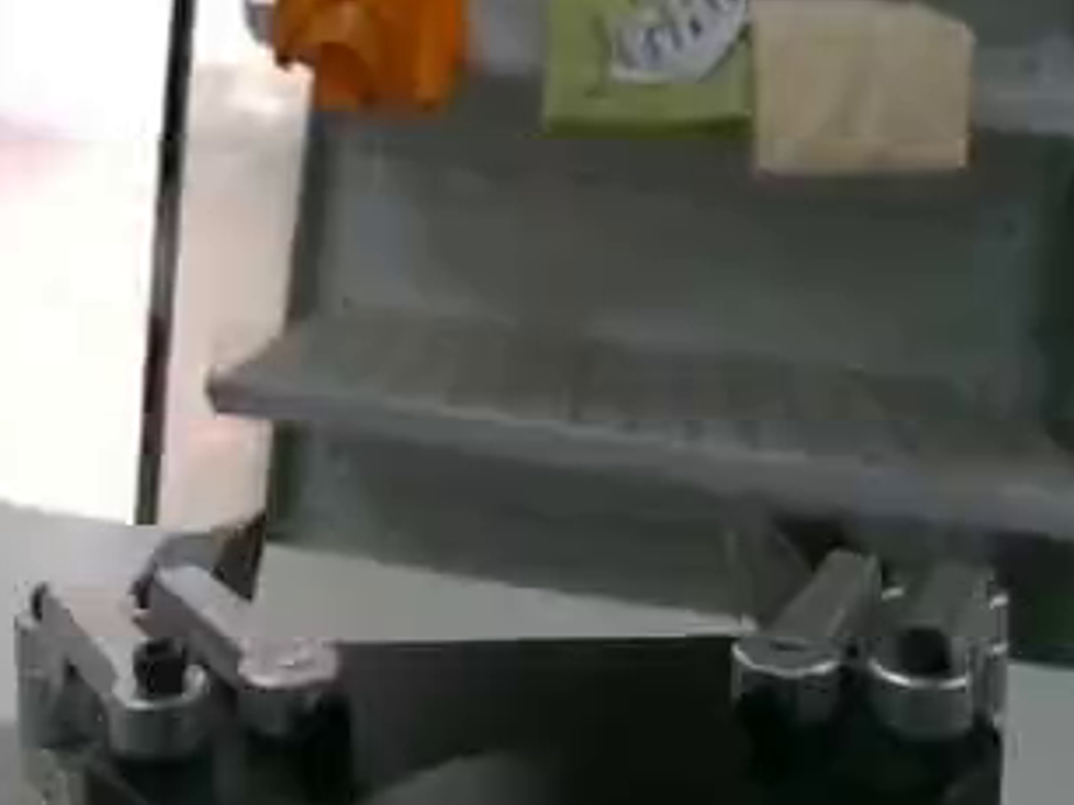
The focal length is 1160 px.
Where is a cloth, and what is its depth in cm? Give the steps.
Location: (862, 61)
Edge pixels: (757, 85), (970, 85)
Span in pixels = 970 - 757 = 213 px
Physical span ≈ 18.8 cm
Distance = focal length * physical span / span in pixels = 1160 * 18.8 / 213 = 102.4 cm
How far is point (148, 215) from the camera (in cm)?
177.7
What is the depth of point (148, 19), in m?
1.737
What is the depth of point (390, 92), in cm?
108.1
